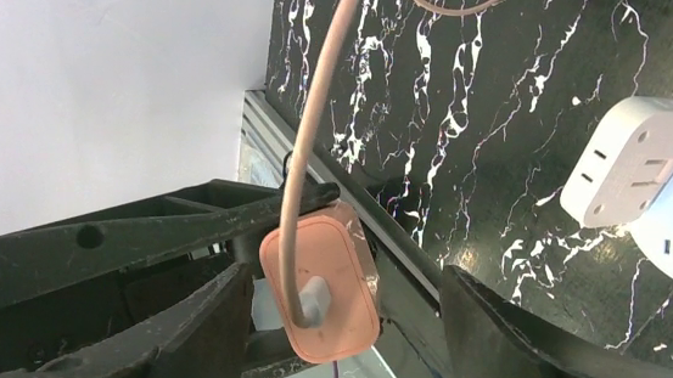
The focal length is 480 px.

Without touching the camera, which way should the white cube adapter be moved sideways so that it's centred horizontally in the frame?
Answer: left
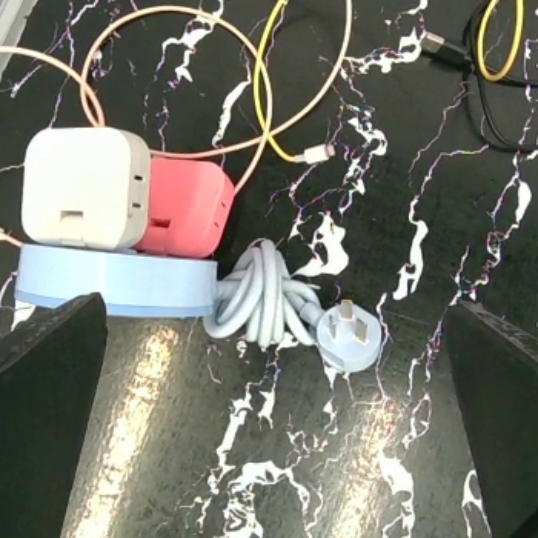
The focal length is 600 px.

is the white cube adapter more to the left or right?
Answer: left
